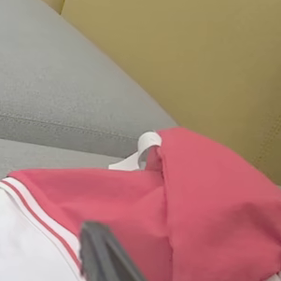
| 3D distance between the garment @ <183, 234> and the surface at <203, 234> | 1.2 cm |
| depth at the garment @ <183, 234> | 26.6 cm |
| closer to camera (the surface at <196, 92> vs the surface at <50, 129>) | The surface at <50, 129> |
